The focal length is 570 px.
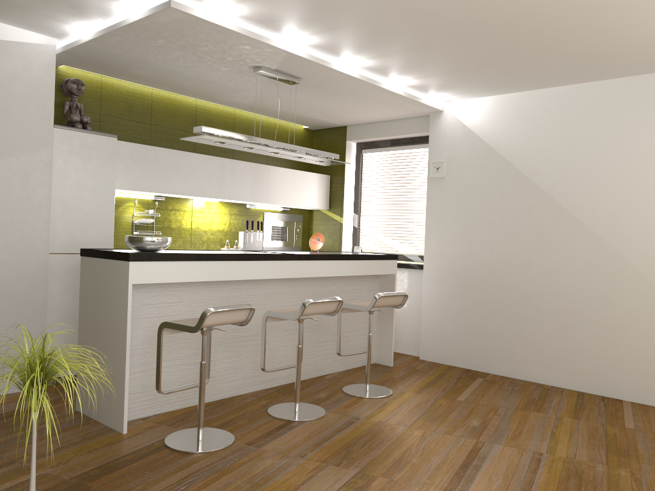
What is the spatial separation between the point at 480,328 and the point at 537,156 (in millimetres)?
1770

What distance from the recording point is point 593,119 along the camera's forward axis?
5006 mm

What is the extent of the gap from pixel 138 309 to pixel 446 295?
3300mm

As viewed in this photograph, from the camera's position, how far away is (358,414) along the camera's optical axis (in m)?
4.13

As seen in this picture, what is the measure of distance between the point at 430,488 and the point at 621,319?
2.80 m

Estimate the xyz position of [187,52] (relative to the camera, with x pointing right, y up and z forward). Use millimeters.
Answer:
(-1083, 1494, 4394)

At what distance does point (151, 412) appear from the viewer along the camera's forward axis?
12.9 feet

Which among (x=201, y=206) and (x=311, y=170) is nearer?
(x=201, y=206)

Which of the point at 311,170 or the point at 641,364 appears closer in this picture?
the point at 641,364

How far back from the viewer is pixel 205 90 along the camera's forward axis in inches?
218

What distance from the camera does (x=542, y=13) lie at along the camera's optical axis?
360 cm

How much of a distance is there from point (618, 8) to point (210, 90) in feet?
11.7

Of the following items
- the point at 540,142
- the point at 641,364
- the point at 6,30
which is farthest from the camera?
the point at 540,142

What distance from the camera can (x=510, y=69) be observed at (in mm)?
4764

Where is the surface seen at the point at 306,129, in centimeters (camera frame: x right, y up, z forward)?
(-27, 149, 727)

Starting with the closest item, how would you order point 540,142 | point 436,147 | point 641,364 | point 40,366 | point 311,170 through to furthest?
point 40,366 → point 641,364 → point 540,142 → point 436,147 → point 311,170

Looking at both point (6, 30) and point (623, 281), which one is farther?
point (623, 281)

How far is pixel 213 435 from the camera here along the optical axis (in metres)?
3.55

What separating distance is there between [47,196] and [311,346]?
8.26 feet

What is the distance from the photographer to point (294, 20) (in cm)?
388

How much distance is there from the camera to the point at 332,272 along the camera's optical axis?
4.99m

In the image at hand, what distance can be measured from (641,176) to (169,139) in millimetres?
4392

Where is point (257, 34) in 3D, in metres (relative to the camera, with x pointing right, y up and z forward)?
(-0.50, 1.50, 4.03)
